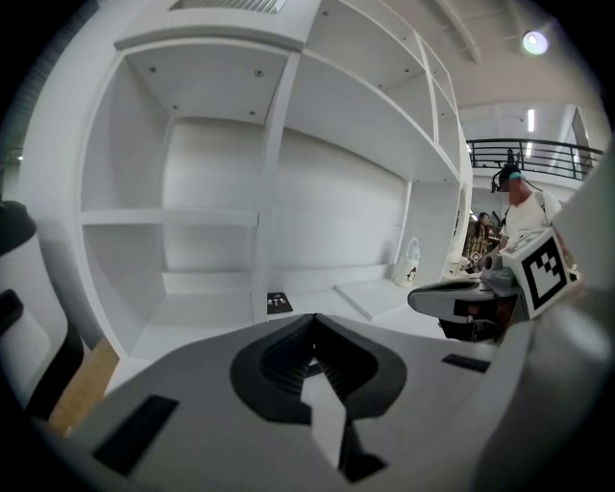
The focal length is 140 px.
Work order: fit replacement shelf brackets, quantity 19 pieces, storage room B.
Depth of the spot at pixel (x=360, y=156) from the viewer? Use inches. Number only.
18.9

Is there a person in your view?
Yes, a person is standing on the right side of the view.

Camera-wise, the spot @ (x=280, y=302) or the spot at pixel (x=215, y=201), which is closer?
spot at pixel (x=215, y=201)

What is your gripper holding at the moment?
Nothing that can be seen

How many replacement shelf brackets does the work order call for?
The work order calls for 19 pieces.

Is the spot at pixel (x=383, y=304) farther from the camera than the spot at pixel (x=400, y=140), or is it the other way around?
spot at pixel (x=383, y=304)

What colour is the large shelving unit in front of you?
White

